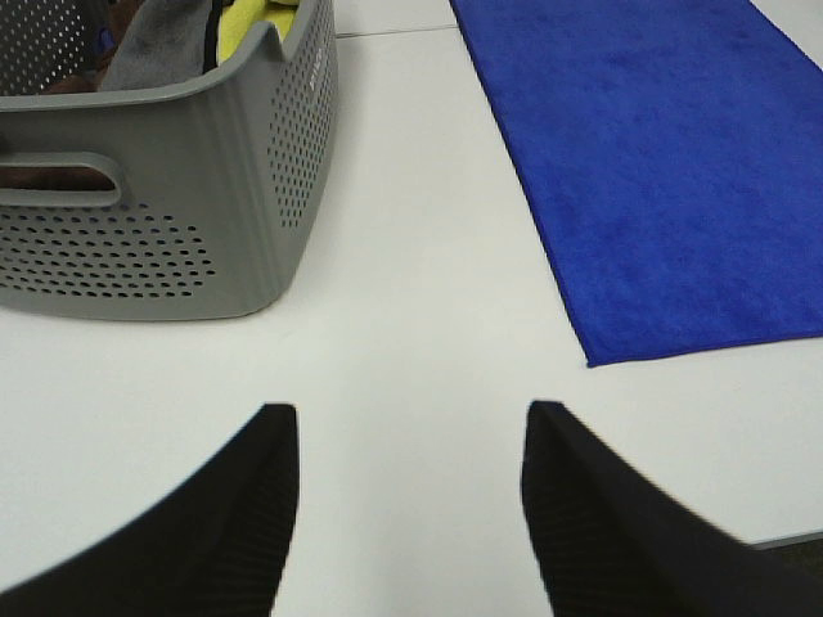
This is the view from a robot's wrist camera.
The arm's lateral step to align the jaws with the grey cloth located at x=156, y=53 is 6.4 inches to the left.
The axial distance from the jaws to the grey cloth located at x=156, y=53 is 13.7 inches.
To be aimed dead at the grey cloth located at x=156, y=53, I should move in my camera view up.
